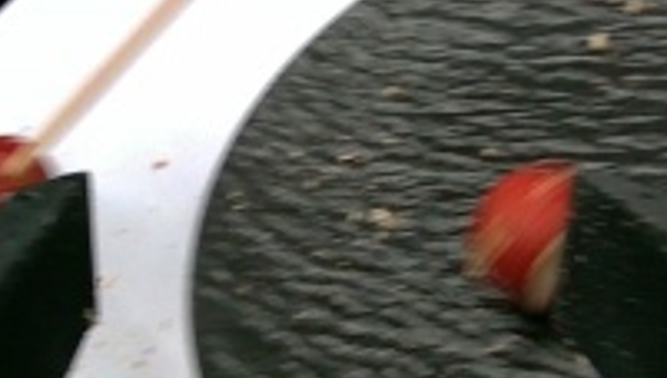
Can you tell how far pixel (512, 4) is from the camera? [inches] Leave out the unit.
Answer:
9.0
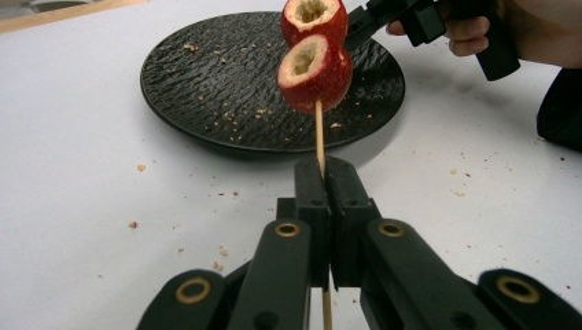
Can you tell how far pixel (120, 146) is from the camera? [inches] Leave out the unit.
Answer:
8.0
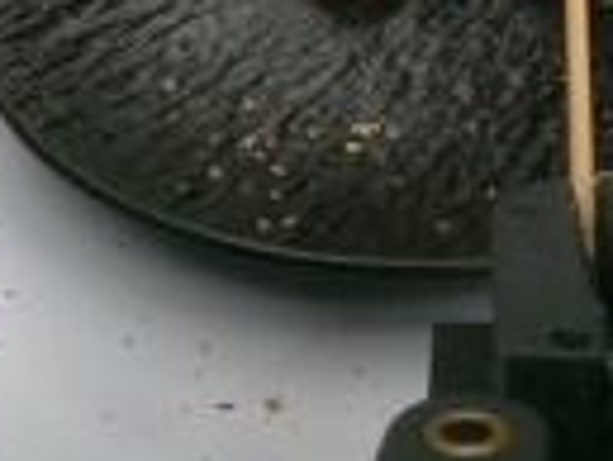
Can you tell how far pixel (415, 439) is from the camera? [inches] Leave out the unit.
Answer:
2.8
